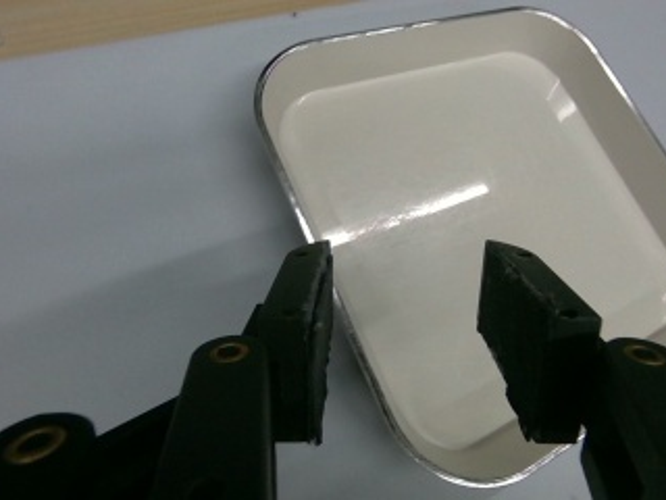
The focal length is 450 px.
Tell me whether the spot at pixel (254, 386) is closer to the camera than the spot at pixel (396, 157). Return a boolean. True
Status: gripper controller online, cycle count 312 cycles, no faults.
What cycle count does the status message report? The status message reports a count of 312 cycles.
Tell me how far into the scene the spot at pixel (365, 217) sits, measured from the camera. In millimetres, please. 165
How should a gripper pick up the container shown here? Grip it by the rim, keeping it level
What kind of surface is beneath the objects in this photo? A smooth, pale grey surface
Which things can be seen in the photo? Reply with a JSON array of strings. ["white tray with a metallic-looking rim", "black gripper jaws", "pale grey surface", "strip of light wood"]
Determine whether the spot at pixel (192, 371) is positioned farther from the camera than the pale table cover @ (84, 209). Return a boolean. False
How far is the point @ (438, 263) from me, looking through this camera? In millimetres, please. 164
